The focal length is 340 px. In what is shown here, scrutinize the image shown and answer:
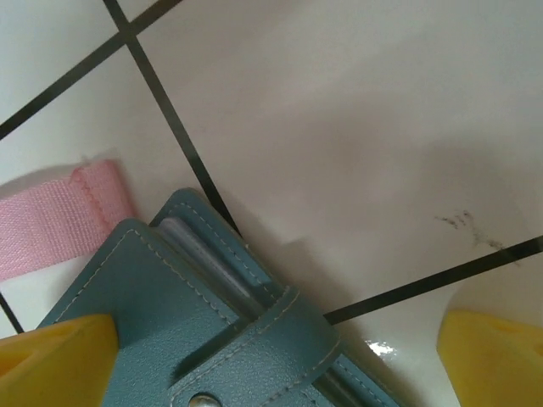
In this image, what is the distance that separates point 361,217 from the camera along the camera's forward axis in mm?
91

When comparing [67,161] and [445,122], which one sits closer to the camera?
[445,122]

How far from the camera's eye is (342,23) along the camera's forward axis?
8.2cm

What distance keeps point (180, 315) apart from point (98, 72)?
0.248ft

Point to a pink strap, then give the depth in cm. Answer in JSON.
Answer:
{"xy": [51, 229], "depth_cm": 11.5}

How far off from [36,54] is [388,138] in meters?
0.108

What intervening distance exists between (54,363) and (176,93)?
72 millimetres

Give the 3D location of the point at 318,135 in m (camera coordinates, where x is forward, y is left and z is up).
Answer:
(0.089, -0.013, 0.019)

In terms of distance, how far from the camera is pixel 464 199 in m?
0.084

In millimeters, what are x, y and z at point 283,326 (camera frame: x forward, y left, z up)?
(86, -3, -31)

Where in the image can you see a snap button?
(201, 400)

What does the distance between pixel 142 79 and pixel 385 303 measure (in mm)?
95

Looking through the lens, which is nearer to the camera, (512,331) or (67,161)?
(512,331)

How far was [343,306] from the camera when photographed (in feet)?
0.319

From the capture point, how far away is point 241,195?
97 millimetres

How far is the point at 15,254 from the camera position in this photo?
0.399ft

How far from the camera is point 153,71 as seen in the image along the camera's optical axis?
0.096 meters

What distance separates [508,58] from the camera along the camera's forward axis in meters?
0.076
